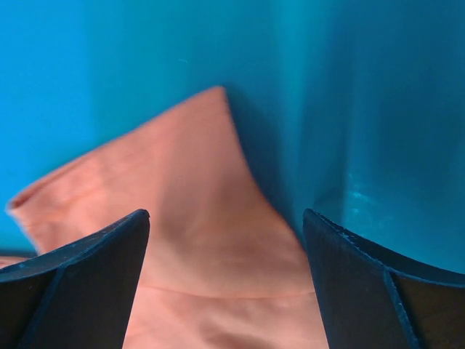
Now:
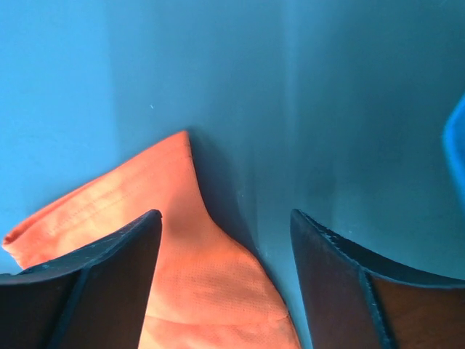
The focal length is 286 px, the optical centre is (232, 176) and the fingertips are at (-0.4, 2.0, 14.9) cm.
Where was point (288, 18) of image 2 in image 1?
out of view
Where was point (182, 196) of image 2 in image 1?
[217, 155]
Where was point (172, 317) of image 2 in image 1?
[197, 290]
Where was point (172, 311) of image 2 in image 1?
[198, 283]
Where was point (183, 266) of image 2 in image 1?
[213, 234]
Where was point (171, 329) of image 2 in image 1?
[195, 302]
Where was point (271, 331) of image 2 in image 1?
[304, 304]
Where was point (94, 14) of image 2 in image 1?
out of view
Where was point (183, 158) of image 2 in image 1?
[219, 114]
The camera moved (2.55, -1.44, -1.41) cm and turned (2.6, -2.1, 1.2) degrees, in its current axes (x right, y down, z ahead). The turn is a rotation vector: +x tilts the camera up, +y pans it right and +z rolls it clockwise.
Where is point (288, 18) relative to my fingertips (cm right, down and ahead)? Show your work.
Same point in image 1: out of view, so can't triangulate
Depth by eye ≈ 13.9 cm
Right of the camera = (x − centre x) × depth / focal length = (288 − 232) × 13.9 / 286 = 2.7 cm
Down from the camera = (y − centre y) × depth / focal length = (18 − 176) × 13.9 / 286 = -7.7 cm
From the fingertips = (right, down, depth) − fingertips = (2.7, -7.7, 13.9) − (-0.4, 2.0, 14.9) = (3.1, -9.7, -1.0) cm
If I closed now, would that point be between the fingertips? no
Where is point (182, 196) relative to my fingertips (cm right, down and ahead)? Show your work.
Same point in image 1: (217, 155)
Lens distortion: small
With the camera's turn undone = (217, 155) rotated by (-2.6, 2.1, -1.2) degrees = (227, 168)
Disparity in x = 227 − 182 = 45 px
Pixels from centre = 227 − 232 = -5 px
Depth = (focal length × move right − pixels from centre × move ahead) / disparity = (286 × 2.55 − (-5) × (-1.41)) / 45 = (729.3 − 7.05) / 45 = 722.25 / 45 = 16.1 cm
Right of the camera = (x − centre x) × depth / focal length = (182 − 232) × 16.1 / 286 = -2.8 cm
Down from the camera = (y − centre y) × depth / focal length = (196 − 176) × 16.1 / 286 = 1.1 cm
From the fingertips = (right, down, depth) − fingertips = (-2.8, 1.1, 16.1) − (-0.4, 2.0, 14.9) = (-2.4, -0.9, 1.2) cm
If I closed now, would that point be between the fingertips? maybe
